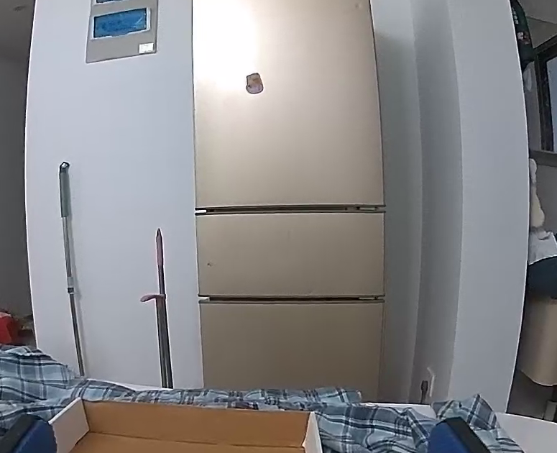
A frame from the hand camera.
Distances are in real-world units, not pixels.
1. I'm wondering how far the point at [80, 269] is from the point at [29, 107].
2.6 ft.
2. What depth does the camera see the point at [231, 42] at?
3.9 ft.
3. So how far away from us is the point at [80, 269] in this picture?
5.8 ft.
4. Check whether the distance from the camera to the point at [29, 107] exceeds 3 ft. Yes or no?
Yes.
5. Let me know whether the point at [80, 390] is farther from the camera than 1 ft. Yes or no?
Yes.
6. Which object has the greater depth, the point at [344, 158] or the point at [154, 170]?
The point at [154, 170].
